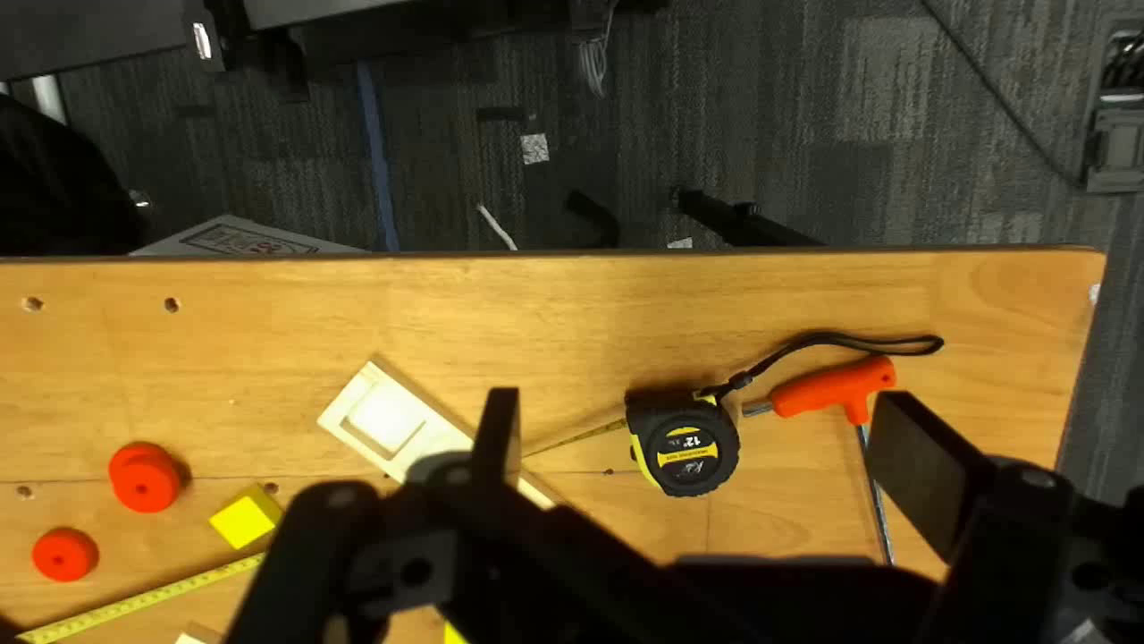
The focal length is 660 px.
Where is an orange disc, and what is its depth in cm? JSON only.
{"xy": [65, 553], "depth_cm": 42.8}
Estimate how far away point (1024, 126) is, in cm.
129.8
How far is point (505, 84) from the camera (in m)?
1.215
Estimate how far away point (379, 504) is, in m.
0.110
